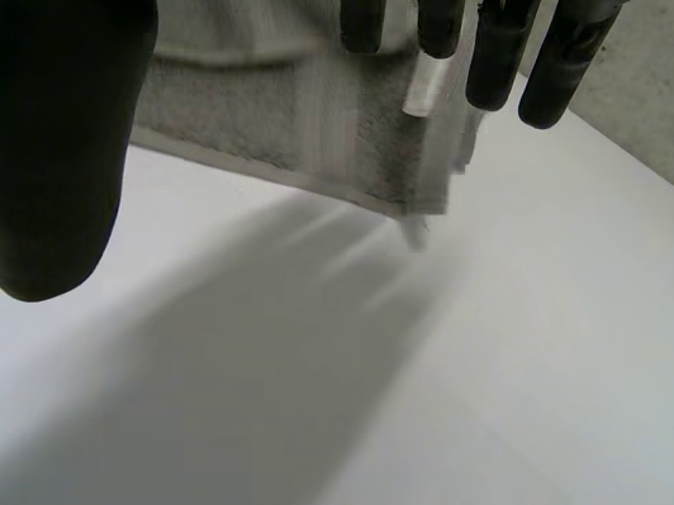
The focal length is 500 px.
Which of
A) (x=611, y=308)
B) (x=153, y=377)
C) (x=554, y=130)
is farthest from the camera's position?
(x=554, y=130)

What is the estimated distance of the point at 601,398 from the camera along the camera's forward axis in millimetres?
249

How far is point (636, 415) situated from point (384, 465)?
150mm

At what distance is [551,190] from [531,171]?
25mm

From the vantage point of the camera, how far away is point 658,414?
25.8 cm

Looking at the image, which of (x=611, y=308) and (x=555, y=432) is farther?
(x=611, y=308)

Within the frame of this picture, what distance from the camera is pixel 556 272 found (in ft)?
1.02

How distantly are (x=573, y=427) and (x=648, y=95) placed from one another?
510 millimetres

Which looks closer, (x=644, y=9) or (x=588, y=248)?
(x=588, y=248)

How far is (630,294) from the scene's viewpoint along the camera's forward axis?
0.33m

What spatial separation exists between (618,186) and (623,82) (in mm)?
169

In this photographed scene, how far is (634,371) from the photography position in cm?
27.4

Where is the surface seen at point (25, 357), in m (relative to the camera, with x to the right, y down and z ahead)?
(-0.101, 0.034, 0.163)

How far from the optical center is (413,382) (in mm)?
211

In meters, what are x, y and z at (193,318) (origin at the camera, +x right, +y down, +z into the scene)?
(-0.055, 0.025, 0.192)

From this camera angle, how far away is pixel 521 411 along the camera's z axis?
222 millimetres

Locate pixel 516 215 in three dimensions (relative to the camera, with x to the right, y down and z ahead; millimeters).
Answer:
(129, -26, 356)

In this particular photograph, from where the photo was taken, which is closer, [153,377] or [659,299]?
[153,377]

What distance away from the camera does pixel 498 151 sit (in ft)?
1.42

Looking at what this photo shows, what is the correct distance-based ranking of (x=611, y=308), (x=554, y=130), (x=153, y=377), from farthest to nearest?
(x=554, y=130) > (x=611, y=308) > (x=153, y=377)

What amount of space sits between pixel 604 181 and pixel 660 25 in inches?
8.34

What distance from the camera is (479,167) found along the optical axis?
0.39 metres

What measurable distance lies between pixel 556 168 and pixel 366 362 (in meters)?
0.34
